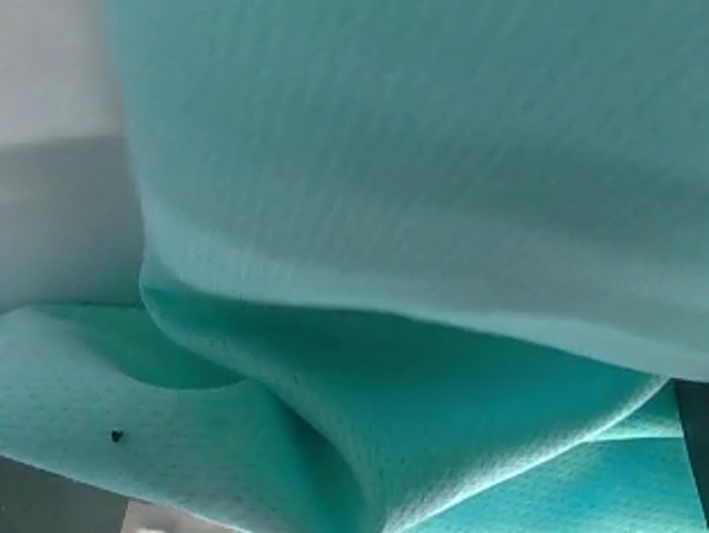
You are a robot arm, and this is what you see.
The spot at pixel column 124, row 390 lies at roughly 10.3 centimeters from the camera.
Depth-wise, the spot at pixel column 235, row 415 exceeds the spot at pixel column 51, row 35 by 3.2 centimeters.
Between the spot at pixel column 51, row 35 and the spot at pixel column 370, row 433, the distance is 5.5 centimeters.
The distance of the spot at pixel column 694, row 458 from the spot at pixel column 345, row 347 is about 6.7 centimeters.
